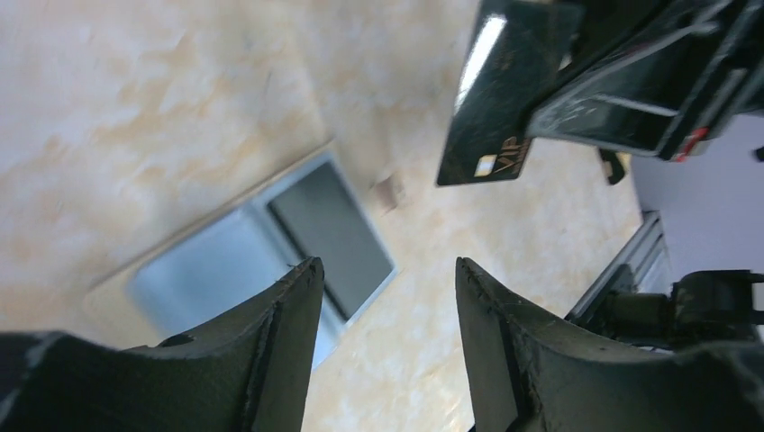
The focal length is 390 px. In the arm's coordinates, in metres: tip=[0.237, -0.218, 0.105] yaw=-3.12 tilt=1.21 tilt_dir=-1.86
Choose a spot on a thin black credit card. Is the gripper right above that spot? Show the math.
Thin black credit card: at (504, 90)
Going straight down, the gripper lands at: (285, 279)
Error right in the picture ≈ 0.045 m
Error up in the picture ≈ 0.079 m
Picture right, in the arm's axes = (cos(yaw), sin(yaw)) = (cos(-3.12), sin(-3.12)) = (-1.000, -0.022)
Picture up, in the arm's axes = (-sin(yaw), cos(yaw)) = (0.022, -1.000)
Move = error right · picture right + error up · picture up = 0.045 · (-1.000, -0.022) + 0.079 · (0.022, -1.000) = (-0.043, -0.080) m
New position = tip + move = (0.237, -0.218) + (-0.043, -0.080) = (0.194, -0.298) m
Length of the move = √((-0.043)² + (-0.080)²) = 0.091 m
Lined up (within 0.02 m)? 0.091 ≥ 0.02, so no
